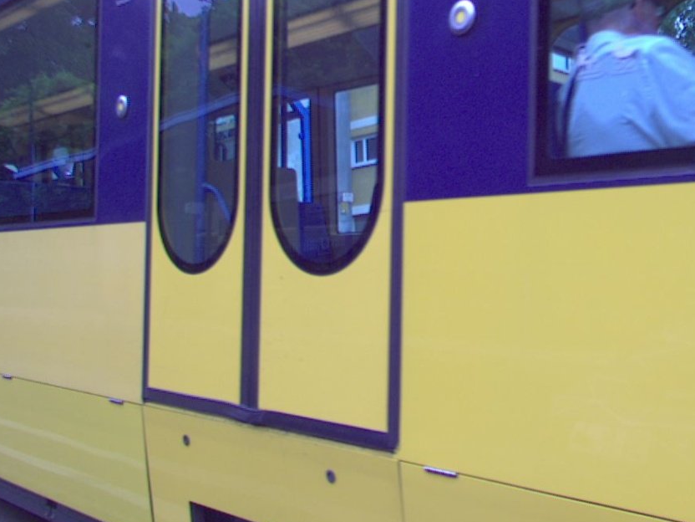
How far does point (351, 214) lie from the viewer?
2269 mm

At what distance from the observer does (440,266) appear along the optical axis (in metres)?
2.27

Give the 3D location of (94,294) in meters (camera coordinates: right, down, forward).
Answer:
(-1.05, 0.14, 3.70)

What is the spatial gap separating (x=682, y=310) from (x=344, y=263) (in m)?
1.17

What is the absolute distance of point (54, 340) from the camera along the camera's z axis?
3.97m

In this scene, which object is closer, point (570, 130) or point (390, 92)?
point (570, 130)

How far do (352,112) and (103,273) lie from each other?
70.5 inches

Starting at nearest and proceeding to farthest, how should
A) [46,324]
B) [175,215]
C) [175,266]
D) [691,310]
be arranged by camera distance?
[691,310], [175,266], [175,215], [46,324]

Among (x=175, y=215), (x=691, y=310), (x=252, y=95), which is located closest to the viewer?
(x=691, y=310)

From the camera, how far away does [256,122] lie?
2873 millimetres

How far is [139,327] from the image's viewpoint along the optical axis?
3.45m

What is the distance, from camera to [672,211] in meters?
1.63

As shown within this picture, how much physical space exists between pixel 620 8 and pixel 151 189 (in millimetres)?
2021

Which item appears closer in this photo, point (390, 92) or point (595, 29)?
point (595, 29)

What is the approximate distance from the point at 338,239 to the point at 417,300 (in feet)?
0.90

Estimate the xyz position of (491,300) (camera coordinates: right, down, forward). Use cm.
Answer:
(37, 10, 212)

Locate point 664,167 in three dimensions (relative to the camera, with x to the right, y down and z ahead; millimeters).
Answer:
(653, -187, 1649)

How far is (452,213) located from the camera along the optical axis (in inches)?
77.2

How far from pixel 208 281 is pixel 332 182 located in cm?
87

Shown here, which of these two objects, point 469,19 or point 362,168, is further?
point 362,168

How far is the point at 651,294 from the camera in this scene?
1634 mm

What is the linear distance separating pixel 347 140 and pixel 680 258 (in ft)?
3.13

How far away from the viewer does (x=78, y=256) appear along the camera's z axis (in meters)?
3.84
